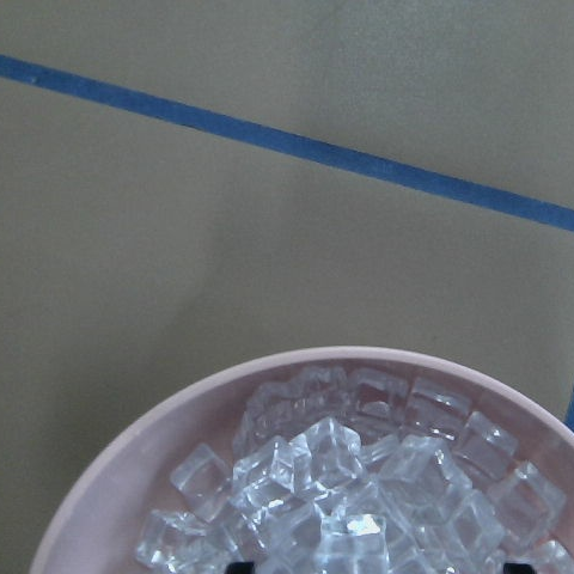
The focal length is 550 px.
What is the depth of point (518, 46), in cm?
26.1
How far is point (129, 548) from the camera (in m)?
0.218
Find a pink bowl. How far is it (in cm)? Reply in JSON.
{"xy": [91, 535], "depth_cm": 18.8}
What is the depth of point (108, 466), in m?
0.165
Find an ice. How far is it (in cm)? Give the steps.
Position in the image: (529, 502)
Edges: (502, 481), (545, 534)
Apparent span = √((545 - 502)² + (534 - 481)²) = 68 px
Real span ≈ 2.7 cm
Depth = focal length · real span / apparent span = 550 · 2.7 / 68 = 21.8 cm
